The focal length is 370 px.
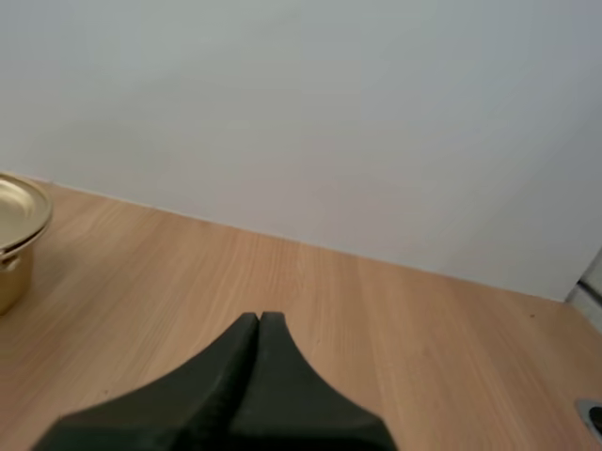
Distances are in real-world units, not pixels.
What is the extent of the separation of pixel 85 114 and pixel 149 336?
0.299 meters

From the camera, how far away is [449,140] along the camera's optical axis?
1.427 ft

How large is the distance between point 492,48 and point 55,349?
497mm

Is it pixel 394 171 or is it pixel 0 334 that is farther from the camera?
pixel 394 171

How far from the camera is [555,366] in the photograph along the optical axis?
402 millimetres

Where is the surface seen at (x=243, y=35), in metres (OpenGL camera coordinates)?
(-0.065, 0.210, -0.391)

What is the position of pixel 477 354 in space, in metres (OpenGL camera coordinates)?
(0.187, -0.135, -0.388)

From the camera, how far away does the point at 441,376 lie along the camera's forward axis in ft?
1.135

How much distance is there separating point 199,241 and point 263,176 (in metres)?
0.114

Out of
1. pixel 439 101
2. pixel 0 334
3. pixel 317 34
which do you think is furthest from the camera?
pixel 439 101

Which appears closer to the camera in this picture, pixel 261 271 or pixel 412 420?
pixel 412 420

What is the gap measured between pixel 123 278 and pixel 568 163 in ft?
1.725

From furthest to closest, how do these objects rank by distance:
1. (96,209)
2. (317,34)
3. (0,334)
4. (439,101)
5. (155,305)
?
1. (96,209)
2. (439,101)
3. (317,34)
4. (155,305)
5. (0,334)

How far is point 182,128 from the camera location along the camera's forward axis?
0.440 meters

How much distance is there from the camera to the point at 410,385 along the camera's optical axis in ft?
1.067

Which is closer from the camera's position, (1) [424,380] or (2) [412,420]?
(2) [412,420]

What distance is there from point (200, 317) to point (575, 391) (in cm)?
38.8

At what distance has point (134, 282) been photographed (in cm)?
35.5

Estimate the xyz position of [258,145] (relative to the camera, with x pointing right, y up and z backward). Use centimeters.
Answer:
(-5.5, 10.3, -44.6)

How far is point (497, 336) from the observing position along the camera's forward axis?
1.393 ft

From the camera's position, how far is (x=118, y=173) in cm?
47.0

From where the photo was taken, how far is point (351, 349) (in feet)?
1.145

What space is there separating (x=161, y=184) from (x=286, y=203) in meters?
0.165
